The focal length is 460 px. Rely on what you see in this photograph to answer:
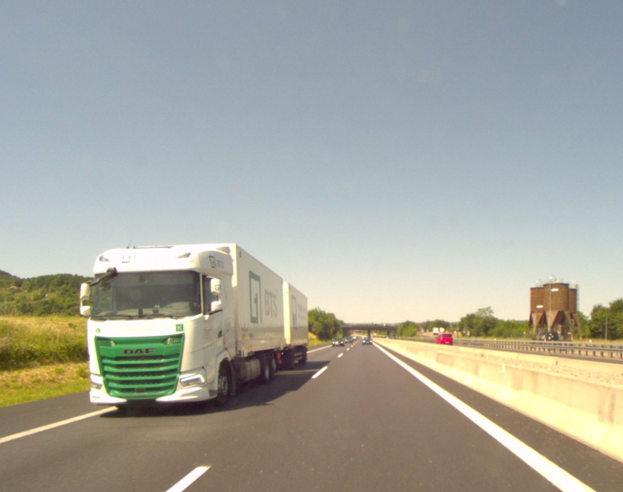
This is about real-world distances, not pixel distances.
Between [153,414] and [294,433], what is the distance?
13.0 ft

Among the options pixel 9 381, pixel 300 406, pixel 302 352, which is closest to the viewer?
pixel 300 406

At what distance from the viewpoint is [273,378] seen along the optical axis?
1658 cm

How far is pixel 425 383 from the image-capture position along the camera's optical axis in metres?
14.3

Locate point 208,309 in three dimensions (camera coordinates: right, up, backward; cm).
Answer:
(-233, -149, -1098)

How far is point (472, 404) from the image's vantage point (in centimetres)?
983

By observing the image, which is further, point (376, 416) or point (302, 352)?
point (302, 352)

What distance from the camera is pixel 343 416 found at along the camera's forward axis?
906 cm

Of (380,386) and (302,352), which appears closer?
(380,386)

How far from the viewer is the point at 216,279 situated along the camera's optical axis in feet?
35.8

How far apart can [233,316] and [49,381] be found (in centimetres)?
1158

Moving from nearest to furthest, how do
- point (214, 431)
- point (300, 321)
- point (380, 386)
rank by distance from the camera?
point (214, 431), point (380, 386), point (300, 321)

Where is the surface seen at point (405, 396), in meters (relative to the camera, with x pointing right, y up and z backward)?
(2.52, -3.94, -11.65)

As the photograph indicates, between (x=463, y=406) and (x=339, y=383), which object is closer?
(x=463, y=406)

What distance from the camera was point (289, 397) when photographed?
12148 millimetres

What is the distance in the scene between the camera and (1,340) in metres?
19.3

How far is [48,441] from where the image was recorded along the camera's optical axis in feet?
26.2

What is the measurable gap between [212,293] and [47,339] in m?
16.2

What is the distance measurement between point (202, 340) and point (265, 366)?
583cm

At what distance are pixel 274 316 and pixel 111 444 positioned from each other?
9.86 meters

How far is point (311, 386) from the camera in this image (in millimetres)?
14747

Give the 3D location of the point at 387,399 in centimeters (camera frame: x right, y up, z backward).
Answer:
(197, -386, -1119)

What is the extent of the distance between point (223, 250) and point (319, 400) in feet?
15.1
